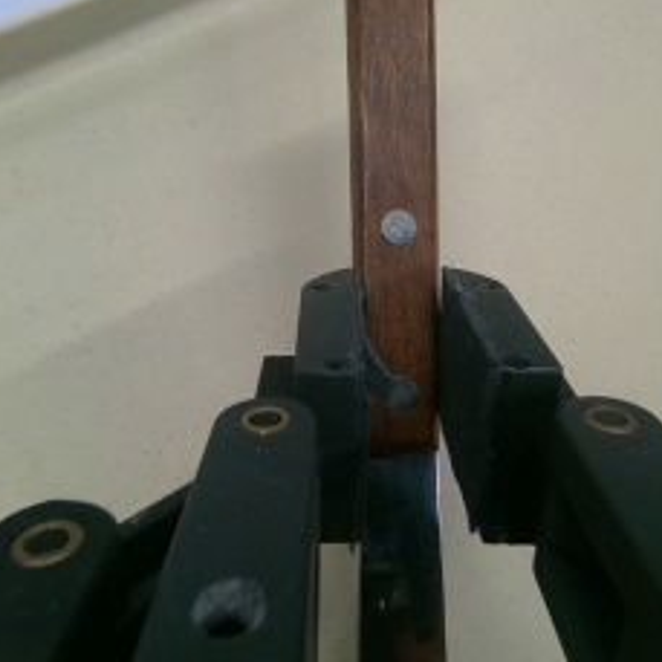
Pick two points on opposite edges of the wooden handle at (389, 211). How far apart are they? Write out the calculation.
Actual size ≈ 1.2 cm
Endpoints: (355, 212), (436, 210)
Apparent size = sqrt((436 - 355)^2 + (212 - 210)^2) = 81 px
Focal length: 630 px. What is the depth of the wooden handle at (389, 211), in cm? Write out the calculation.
Depth = focal length * actual size / apparent size = 630 * 1.2 / 81 = 9.3 cm
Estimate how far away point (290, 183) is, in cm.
14.7
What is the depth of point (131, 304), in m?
0.13
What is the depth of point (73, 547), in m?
0.06
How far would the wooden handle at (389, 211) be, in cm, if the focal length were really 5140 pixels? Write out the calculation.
Depth = focal length * actual size / apparent size = 5140 * 1.2 / 81 = 76.1 cm
